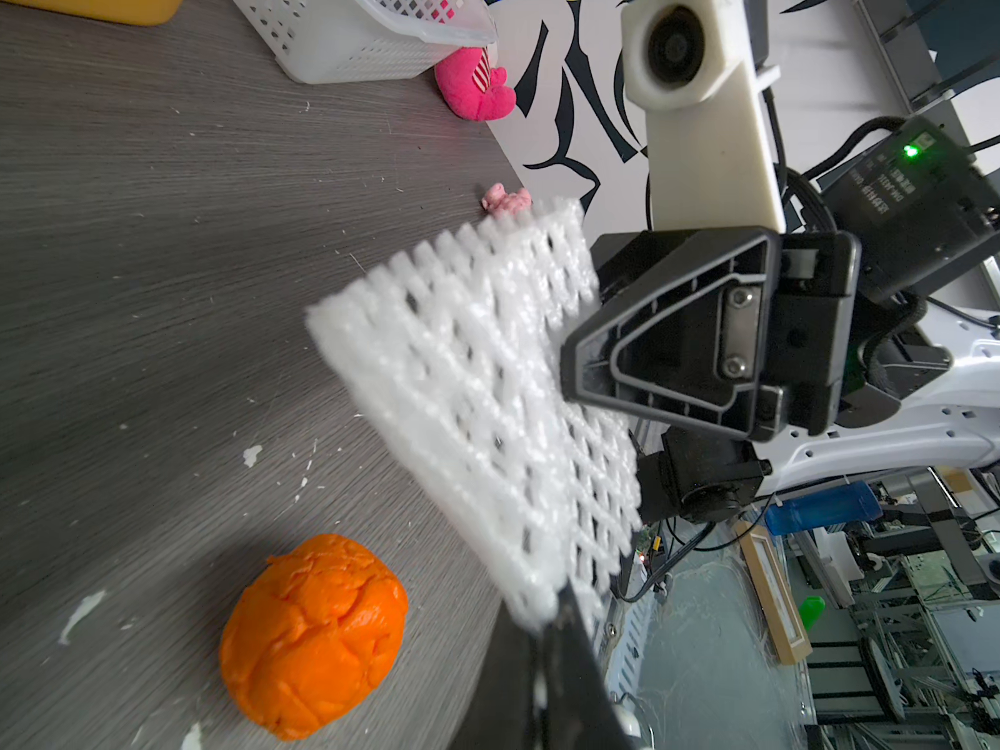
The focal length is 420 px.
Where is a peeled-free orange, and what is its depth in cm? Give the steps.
Position in the image: (315, 636)
Edges: (249, 585), (374, 689)
Size in the image = √((374 − 249)² + (689 − 585)²) = 163 px
True size ≈ 6.2 cm
Distance = focal length × true size ÷ size in the image = 420 × 6.2 ÷ 163 = 16.0 cm
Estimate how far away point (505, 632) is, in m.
0.074
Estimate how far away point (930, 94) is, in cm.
47.1
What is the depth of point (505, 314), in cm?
8.8
